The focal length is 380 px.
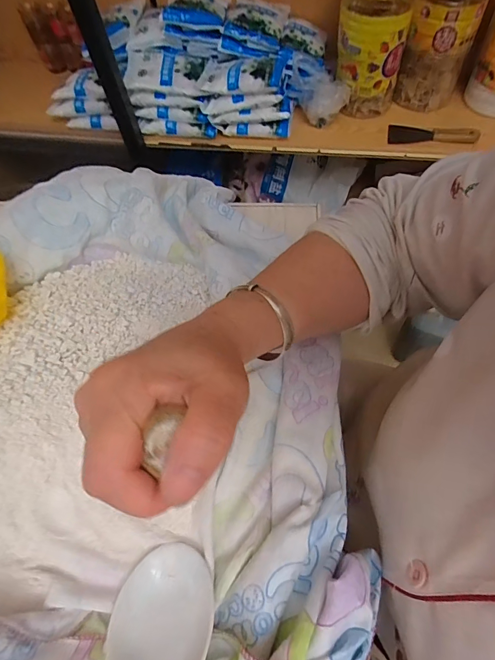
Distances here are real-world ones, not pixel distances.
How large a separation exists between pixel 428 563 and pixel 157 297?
0.310 meters

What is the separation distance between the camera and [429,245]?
26.0 cm

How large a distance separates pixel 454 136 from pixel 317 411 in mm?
764

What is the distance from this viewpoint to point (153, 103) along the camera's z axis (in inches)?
31.95

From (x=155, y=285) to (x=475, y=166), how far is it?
292 mm

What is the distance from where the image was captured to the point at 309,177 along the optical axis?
1.065 m

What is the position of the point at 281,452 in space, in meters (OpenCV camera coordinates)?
(0.028, 0.097, 0.293)

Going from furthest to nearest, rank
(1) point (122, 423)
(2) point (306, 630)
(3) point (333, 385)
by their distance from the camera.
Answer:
(3) point (333, 385) → (2) point (306, 630) → (1) point (122, 423)

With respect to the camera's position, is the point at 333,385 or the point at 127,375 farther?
the point at 333,385

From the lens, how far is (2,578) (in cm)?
28.3

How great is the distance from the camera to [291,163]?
1047mm

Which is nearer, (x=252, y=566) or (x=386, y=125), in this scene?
(x=252, y=566)

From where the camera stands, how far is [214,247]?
0.384 meters

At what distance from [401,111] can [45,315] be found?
861 millimetres

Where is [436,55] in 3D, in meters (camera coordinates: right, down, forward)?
(0.374, -0.538, 0.730)

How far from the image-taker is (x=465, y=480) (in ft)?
0.634

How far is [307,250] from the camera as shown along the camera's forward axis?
29.0 centimetres

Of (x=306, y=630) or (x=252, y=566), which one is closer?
(x=306, y=630)

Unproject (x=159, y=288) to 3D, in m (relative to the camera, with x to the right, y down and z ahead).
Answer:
(-0.084, -0.039, 0.389)

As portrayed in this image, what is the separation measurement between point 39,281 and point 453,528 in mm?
422

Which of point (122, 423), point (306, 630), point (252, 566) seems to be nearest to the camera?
point (122, 423)

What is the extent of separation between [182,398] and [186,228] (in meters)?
0.284

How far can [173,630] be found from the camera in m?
0.242
